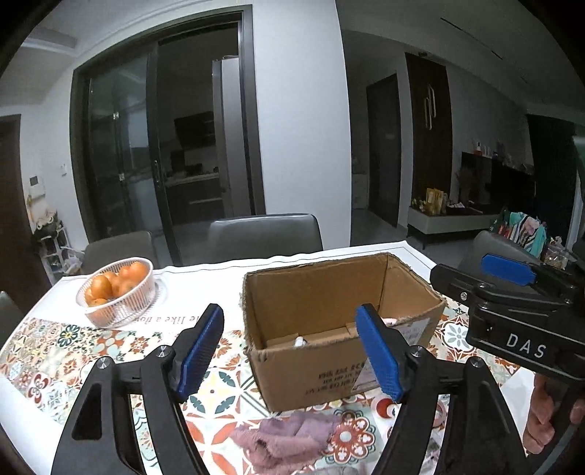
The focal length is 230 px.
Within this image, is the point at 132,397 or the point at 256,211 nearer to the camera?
the point at 132,397

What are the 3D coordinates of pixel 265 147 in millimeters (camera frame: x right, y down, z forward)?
(-152, -621, 1285)

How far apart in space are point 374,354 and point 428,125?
277.2cm

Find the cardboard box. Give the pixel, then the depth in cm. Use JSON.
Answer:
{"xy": [310, 292], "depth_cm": 34.2}

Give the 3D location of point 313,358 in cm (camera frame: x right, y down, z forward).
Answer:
(2.3, 10.7, 19.9)

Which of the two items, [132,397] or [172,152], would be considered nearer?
[132,397]

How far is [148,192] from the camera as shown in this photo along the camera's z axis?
1.408 m

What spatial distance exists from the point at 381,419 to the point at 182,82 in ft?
12.960

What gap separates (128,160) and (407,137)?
2818 mm

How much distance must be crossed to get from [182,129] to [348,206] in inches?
113.34

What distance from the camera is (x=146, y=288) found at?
1.523 ft

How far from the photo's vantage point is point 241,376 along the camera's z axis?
0.313 metres

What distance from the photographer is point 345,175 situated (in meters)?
1.411

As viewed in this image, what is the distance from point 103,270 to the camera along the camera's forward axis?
51.4cm

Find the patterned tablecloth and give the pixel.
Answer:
(72, 344)

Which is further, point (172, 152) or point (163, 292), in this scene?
point (172, 152)

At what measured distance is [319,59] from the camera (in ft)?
3.467

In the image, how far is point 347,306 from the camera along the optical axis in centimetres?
36.7

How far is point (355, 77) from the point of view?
272.6 cm
